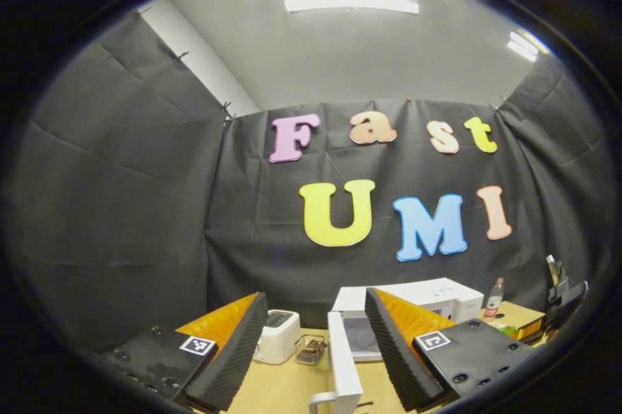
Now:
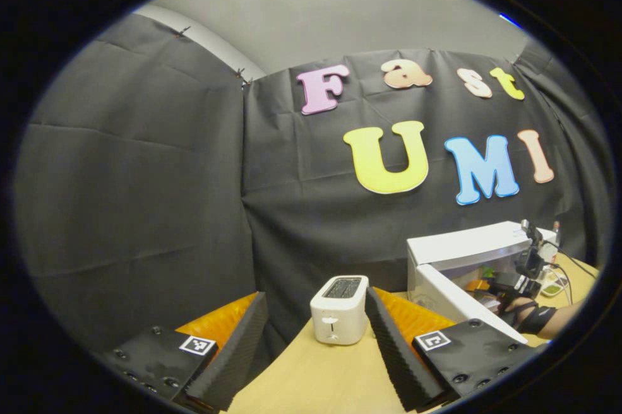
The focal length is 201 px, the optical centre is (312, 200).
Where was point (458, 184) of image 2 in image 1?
[400, 242]
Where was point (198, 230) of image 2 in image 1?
[162, 254]
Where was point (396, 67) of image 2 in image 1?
[365, 120]
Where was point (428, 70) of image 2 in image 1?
[396, 124]
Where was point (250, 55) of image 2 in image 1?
[246, 84]
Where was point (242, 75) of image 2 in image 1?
[227, 109]
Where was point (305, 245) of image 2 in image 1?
[252, 280]
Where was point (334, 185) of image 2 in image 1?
[285, 233]
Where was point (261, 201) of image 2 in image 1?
[220, 236]
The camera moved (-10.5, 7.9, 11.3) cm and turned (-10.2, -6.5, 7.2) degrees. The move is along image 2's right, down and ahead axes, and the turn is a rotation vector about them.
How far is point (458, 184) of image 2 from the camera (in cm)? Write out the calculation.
Same point in image 1: (400, 242)
Lens distortion: too large to triangulate
Estimated depth ≈ 66.5 cm
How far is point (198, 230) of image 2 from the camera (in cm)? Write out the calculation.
Same point in image 1: (162, 254)
Lens distortion: too large to triangulate
Estimated depth ≈ 64.0 cm
